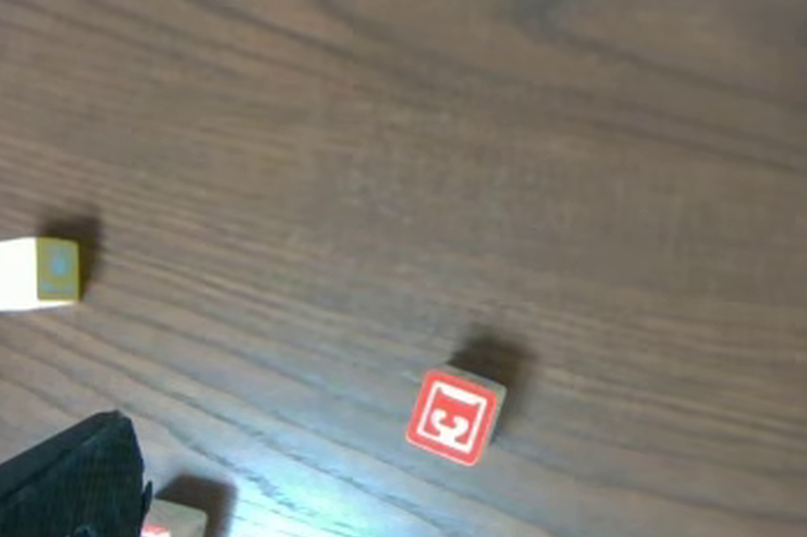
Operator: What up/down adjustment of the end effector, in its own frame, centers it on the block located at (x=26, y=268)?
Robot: 9.7 cm down.
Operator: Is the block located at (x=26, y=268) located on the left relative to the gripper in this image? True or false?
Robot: True.
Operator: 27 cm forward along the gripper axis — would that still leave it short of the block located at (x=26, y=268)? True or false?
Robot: False.
